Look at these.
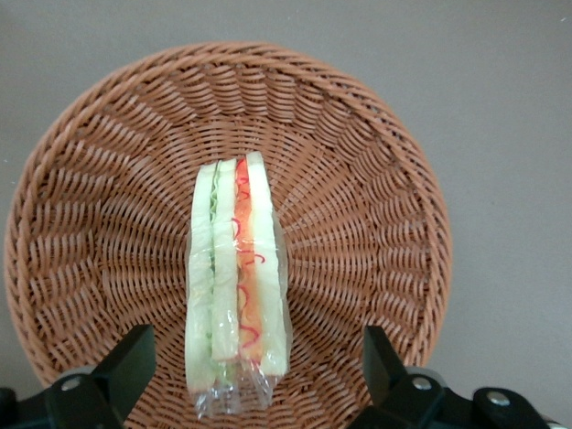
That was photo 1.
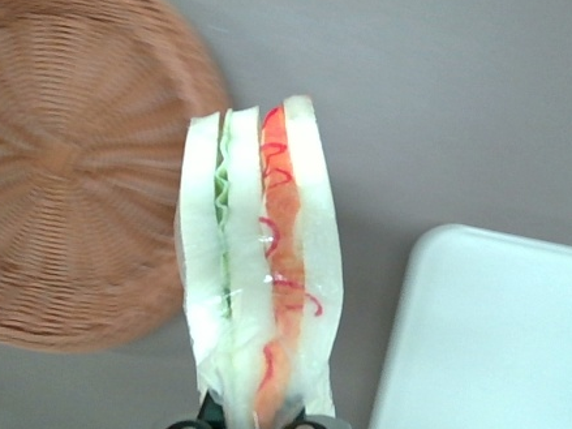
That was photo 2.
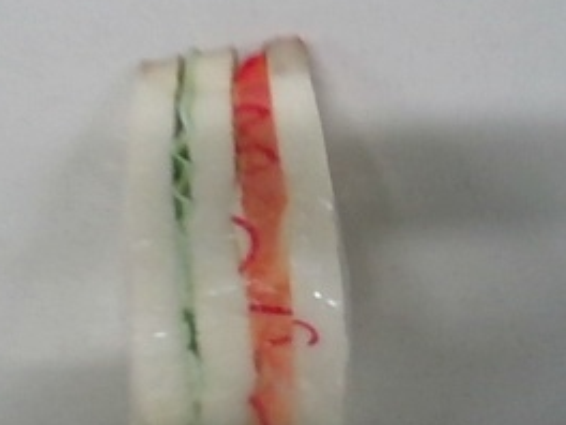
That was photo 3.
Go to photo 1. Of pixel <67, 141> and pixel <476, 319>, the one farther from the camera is pixel <476, 319>.
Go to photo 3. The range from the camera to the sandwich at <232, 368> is 17.1 centimetres.
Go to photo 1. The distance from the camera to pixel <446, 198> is 29.4 centimetres.
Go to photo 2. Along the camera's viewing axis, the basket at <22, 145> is 41.0 centimetres out.
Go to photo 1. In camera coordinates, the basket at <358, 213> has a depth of 27.7 centimetres.
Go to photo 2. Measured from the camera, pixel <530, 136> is 38.2 centimetres away.
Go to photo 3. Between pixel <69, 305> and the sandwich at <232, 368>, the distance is 9.3 centimetres.
